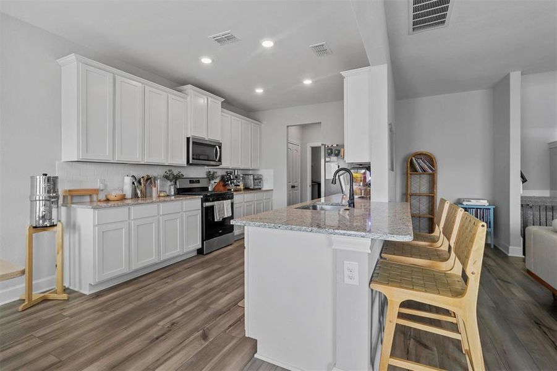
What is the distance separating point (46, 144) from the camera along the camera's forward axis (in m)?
2.80

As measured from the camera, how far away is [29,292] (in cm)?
241

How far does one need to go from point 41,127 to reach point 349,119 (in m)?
3.26

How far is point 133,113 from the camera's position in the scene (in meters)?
3.34

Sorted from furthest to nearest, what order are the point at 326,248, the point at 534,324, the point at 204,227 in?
the point at 204,227, the point at 534,324, the point at 326,248

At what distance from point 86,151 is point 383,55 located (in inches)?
126

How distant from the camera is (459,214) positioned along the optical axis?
1.80m

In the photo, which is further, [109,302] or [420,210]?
[420,210]

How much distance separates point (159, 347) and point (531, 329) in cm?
275

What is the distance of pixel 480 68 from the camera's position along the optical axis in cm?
379

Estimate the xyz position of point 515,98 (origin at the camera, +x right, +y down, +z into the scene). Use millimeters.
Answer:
(3452, -1263, 3920)

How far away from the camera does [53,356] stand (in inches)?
69.6

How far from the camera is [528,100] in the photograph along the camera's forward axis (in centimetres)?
425

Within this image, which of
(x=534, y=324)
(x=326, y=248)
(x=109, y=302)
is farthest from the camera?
(x=109, y=302)

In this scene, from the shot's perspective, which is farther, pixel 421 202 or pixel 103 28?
pixel 421 202

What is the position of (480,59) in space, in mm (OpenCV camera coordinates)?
(2627, -1640, 3514)

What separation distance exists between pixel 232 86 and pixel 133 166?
2026 millimetres

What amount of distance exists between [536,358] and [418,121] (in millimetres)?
4305

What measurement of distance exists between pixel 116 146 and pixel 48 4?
4.57ft

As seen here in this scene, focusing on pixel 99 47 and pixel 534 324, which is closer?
pixel 534 324

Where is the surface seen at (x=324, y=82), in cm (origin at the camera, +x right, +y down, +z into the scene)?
(75, -166, 434)

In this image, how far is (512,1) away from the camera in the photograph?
2359 millimetres

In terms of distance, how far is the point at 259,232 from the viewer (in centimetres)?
173
